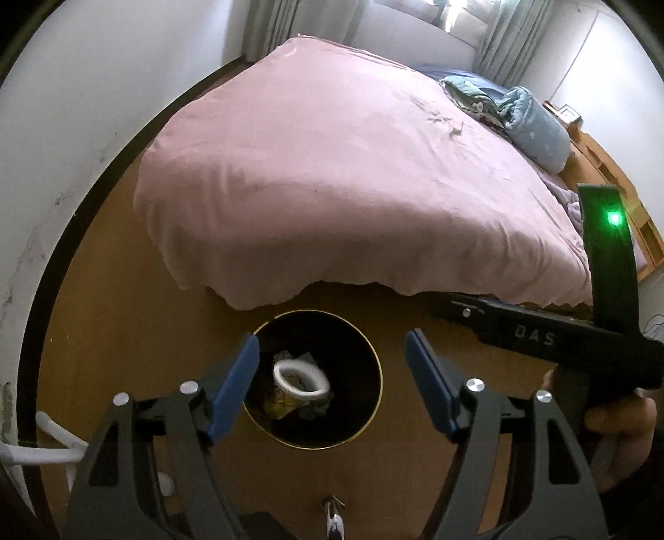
From the camera's point of view, is the point at [446, 458] more than 100 cm away?
=> no
How much distance separates the camera from the point at [478, 416], in cm? Roughly is fine.
=> 6 cm
Work out whether the point at [401, 254] or the point at [440, 181] is the more distant one.
=> the point at [440, 181]
depth of the point at [200, 341]
In cm, please. Roughly is fine.
=> 59 cm
Give the depth of the point at [402, 192] relative to the camera. In cm, please. Roughly is fine.
=> 41 cm
